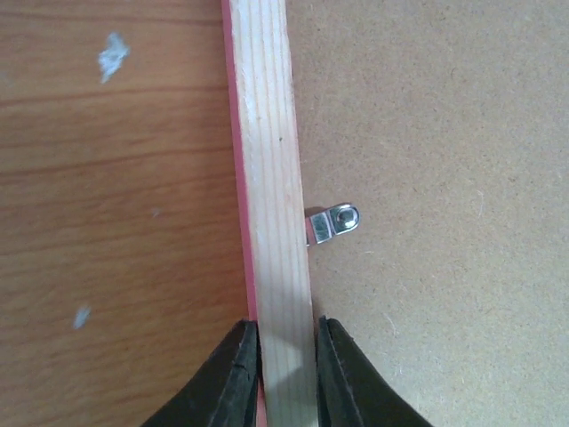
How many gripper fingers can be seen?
Two fingers
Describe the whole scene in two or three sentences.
A pale wooden strip with a red side edge runs down the middle of the view, bordering a plain brown board on the right that has a small shiny metal clip on it. On the left is a wood-grain surface with a few light marks. Two dark gripper fingers reach in from the bottom, on either side of the strip.
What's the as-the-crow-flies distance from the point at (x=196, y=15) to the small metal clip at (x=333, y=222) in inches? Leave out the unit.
2.8
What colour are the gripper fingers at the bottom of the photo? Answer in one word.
Black
